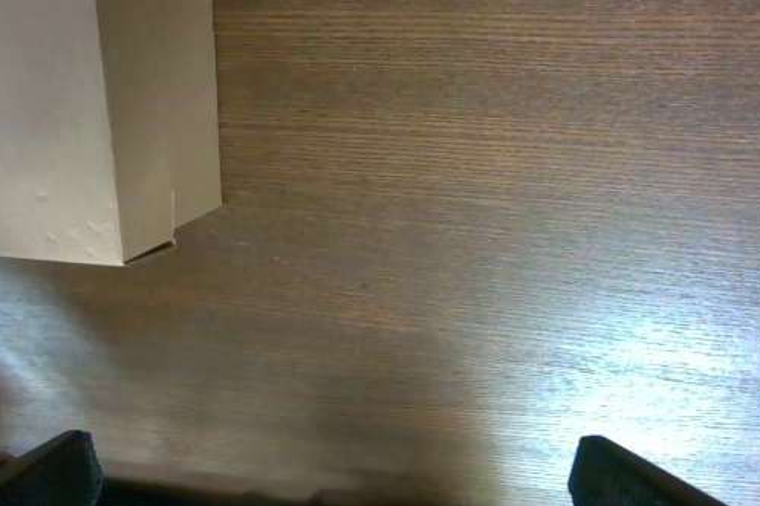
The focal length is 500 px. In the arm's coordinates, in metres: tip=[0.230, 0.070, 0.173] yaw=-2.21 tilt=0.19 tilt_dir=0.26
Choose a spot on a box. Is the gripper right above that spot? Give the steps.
Box: at (37, 112)
Going straight down, the gripper lands at: (388, 235)
Gap right in the picture: about -0.117 m
Gap up in the picture: about 0.063 m
Picture right, in the arm's axes = (cos(yaw), sin(yaw)) = (cos(-2.21), sin(-2.21)) = (-0.597, -0.803)
Picture up, in the arm's axes = (-sin(yaw), cos(yaw)) = (0.803, -0.597)
Move = gap right * picture right + gap up * picture up = -0.117 * (-0.597, -0.803) + 0.063 * (0.803, -0.597) = (0.120, 0.056) m
Target = tip + move = (0.230, 0.070) + (0.120, 0.056) = (0.350, 0.126) m
Length of the move = sqrt(0.120^2 + 0.056^2) = 0.132 m
Lined up (within 0.02 m)? 0.132 >= 0.02, so no
